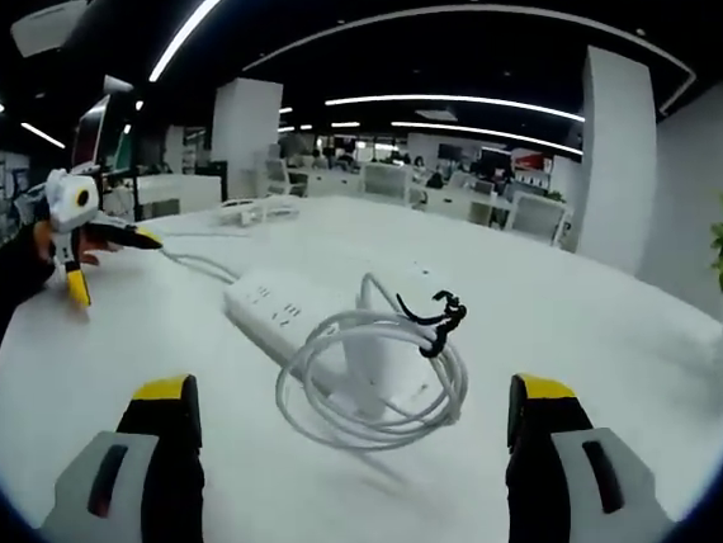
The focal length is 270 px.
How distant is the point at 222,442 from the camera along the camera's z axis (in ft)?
0.411

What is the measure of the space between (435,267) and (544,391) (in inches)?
14.39

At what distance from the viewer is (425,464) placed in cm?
13.6

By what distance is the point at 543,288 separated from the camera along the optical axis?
39.7 cm

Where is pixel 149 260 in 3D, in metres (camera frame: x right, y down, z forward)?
(-0.359, -0.015, 0.350)

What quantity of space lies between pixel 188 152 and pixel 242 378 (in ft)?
20.224

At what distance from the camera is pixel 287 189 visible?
10.296 ft

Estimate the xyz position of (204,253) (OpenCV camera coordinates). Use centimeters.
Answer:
(-26.2, -2.9, 39.4)

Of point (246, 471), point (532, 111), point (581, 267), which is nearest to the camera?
point (246, 471)

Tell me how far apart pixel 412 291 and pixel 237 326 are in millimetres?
216

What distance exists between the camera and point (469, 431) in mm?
163

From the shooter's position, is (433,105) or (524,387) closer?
(524,387)

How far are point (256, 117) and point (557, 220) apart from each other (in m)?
4.881

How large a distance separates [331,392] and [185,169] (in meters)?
6.190

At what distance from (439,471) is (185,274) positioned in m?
0.382

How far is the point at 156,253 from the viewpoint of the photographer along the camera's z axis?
0.384 metres

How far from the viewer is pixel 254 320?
0.219 metres

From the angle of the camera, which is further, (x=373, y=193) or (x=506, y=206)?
(x=373, y=193)

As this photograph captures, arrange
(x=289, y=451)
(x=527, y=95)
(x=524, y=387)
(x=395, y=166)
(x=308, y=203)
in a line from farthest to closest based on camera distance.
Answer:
(x=527, y=95)
(x=395, y=166)
(x=308, y=203)
(x=289, y=451)
(x=524, y=387)

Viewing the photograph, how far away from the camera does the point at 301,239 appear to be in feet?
1.650

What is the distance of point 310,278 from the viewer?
0.351 meters

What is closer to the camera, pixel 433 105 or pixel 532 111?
pixel 532 111

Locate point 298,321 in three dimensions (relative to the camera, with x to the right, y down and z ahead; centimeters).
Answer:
(-5.0, 4.0, 20.8)
